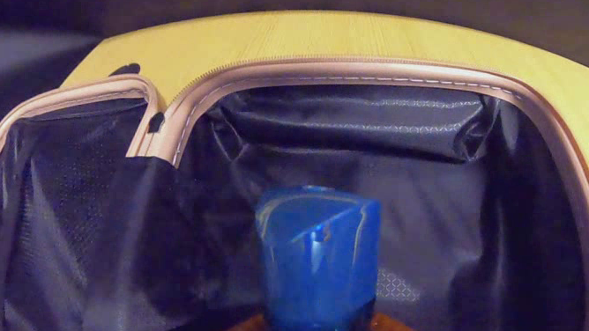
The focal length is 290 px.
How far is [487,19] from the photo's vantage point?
263 millimetres

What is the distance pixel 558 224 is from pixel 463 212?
0.07 metres

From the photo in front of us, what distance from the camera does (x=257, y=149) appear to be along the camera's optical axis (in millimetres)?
194

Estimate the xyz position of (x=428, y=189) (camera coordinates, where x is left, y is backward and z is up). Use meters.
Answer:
(-0.093, -0.181, -0.018)

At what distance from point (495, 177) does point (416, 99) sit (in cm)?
9.0

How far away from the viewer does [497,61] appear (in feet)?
0.90

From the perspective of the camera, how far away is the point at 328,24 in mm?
311

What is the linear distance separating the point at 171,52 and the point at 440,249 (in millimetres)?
377

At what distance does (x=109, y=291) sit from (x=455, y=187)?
0.22 m

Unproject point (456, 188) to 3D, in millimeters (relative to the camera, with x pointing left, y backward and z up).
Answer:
(-116, -178, -18)

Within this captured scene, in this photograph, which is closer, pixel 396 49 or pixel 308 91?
pixel 308 91

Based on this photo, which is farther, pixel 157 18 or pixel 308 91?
pixel 157 18

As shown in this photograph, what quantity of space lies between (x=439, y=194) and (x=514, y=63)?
28.5cm

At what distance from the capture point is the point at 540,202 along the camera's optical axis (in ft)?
0.41

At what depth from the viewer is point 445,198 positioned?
0.18m

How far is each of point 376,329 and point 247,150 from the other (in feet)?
0.49

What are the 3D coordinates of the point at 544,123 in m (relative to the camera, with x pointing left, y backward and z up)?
(-0.157, -0.126, 0.034)

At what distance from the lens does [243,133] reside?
185mm

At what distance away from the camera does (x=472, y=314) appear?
0.14 metres

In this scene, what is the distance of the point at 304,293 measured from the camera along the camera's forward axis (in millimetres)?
93
